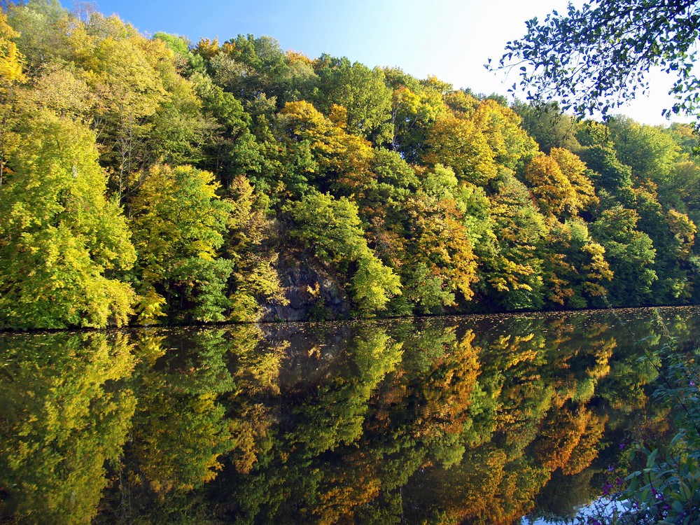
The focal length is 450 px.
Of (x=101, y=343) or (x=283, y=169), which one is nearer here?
(x=101, y=343)

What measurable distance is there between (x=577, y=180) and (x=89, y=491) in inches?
1928

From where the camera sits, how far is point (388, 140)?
40.1 metres

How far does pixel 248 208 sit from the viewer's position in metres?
28.5

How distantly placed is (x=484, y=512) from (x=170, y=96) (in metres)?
33.1

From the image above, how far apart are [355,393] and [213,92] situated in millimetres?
31488

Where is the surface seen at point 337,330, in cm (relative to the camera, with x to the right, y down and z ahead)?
(-67, 370, 2450)

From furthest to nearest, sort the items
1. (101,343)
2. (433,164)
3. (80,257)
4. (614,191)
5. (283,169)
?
(614,191) → (433,164) → (283,169) → (80,257) → (101,343)

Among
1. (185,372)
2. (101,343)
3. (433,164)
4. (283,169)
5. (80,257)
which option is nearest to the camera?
(185,372)

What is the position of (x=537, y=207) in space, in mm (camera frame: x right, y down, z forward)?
(17331, -5067, 41219)

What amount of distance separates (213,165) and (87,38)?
11.7 m

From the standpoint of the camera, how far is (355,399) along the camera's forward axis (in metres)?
9.95

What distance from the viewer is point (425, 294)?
3216 cm

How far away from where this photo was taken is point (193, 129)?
31.0m

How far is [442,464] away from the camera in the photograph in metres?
6.55

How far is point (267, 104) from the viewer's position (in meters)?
37.0

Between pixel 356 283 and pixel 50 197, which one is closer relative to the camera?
pixel 50 197

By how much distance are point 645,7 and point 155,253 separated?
24.9 m

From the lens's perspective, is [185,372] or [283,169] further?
[283,169]

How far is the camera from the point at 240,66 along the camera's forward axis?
43281 millimetres

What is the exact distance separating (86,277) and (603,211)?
1729 inches

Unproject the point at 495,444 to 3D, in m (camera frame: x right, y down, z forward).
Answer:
(2.39, 2.99, 7.37)

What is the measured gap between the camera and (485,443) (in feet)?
24.2
